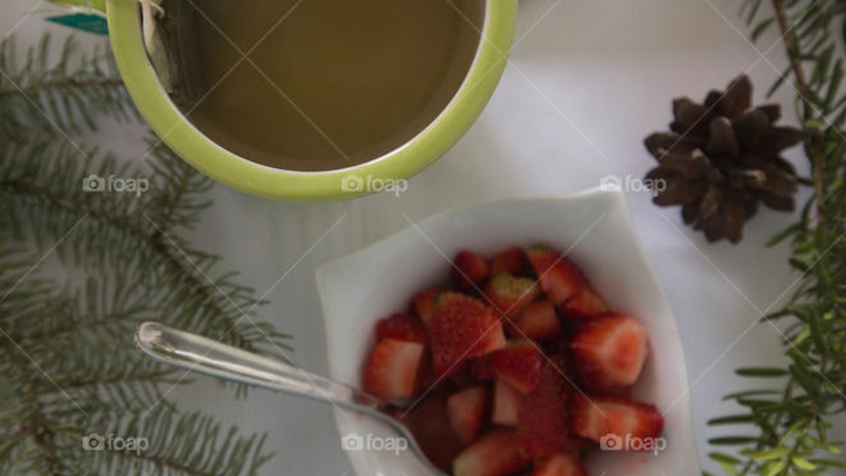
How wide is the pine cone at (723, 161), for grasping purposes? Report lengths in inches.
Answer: I'd say 1.9 in.
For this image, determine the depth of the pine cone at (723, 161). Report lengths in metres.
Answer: 0.397 m.
